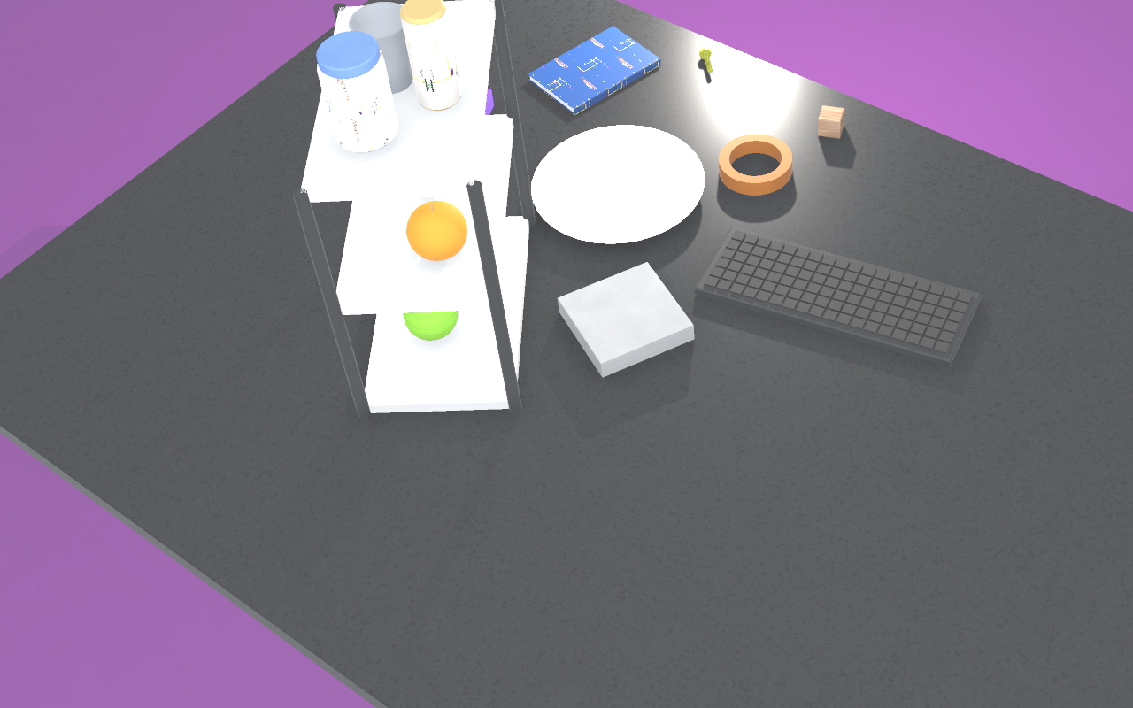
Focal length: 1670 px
1. Is the box near (x=625, y=319) nearer to the camera than the jar near (x=357, y=91), or the other way round?
the jar
2. What's the distance between the can near (x=431, y=53) and the box near (x=625, y=319) in metres?
about 0.49 m
3. Distance from the jar near (x=357, y=91) to the plate near (x=618, y=184) in metres?
about 0.65 m
4. I need to know: is the point at (x=794, y=679) over 4 m from the camera? True or false?
false
5. how far away is the can near (x=431, y=53) from the camera in this shot
I need it in metres.
about 1.90 m
6. Which of the point at (x=440, y=43) and the plate near (x=618, y=184) is the camera farther from?
the plate near (x=618, y=184)
7. Determine the distance from the point at (x=802, y=645) to the point at (x=407, y=370). I need it in metres.
about 0.65 m
8. Distance of the point at (x=802, y=645) from the lens in metres?
about 1.90 m
